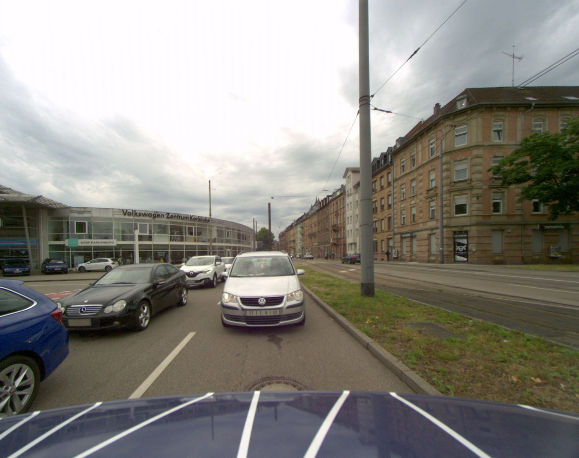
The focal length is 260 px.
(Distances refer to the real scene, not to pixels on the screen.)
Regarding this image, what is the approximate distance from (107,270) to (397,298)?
92.1 ft

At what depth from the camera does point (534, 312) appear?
758 cm

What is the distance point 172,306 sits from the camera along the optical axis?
270 inches

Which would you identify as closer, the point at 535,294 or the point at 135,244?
the point at 535,294

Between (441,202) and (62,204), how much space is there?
39409mm

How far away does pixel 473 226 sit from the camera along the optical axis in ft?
94.1

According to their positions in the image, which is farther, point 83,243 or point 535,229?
point 535,229

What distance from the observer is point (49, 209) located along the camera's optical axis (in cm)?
2624

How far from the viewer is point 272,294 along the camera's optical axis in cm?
497

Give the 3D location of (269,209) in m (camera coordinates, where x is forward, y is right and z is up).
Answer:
(58.99, -4.96, 4.01)

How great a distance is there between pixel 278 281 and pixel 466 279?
14.7 metres

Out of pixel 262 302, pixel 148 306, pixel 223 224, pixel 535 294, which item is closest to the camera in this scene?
pixel 262 302

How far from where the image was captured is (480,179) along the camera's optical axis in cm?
2892

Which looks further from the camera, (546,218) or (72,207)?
(546,218)

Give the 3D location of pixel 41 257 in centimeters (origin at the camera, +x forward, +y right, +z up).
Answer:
(2558, -2729, -302)

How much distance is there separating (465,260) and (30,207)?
147ft

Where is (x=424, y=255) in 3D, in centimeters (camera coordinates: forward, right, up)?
(3321, 1562, -334)

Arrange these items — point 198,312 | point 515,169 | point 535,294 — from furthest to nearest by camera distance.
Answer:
point 515,169 > point 535,294 > point 198,312

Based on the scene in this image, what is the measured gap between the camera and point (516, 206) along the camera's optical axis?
95.9 feet

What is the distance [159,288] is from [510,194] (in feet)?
111

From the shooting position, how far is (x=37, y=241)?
25.7 meters

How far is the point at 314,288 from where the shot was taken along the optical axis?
11.3 m

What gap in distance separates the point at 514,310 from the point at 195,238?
114 feet
